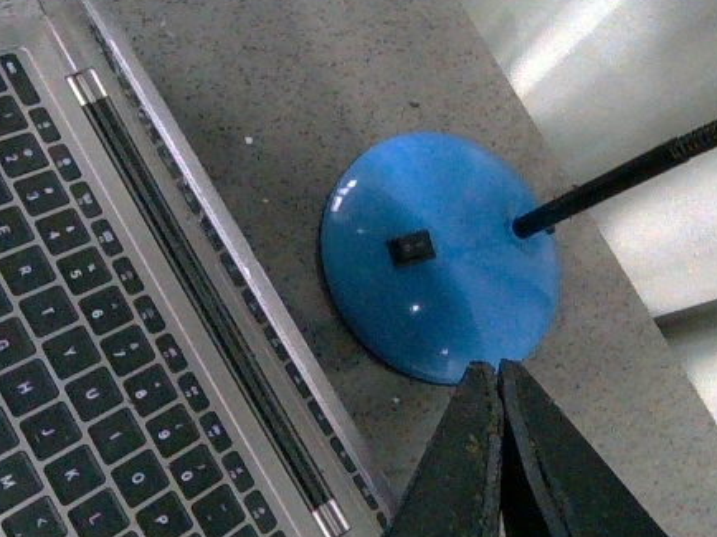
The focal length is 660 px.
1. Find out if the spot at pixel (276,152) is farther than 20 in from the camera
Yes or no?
No
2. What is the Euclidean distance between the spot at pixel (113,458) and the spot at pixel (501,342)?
Approximately 7.3 in.
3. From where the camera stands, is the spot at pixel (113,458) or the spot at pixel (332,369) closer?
Pretty sure it's the spot at pixel (113,458).
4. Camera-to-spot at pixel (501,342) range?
About 13.2 in from the camera.
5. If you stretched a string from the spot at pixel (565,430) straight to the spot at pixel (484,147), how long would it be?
My estimate is 12.9 in.
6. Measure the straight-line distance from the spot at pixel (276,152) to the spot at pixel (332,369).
Roughly 4.5 in in a straight line.
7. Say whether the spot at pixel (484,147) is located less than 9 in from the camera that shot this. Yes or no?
No
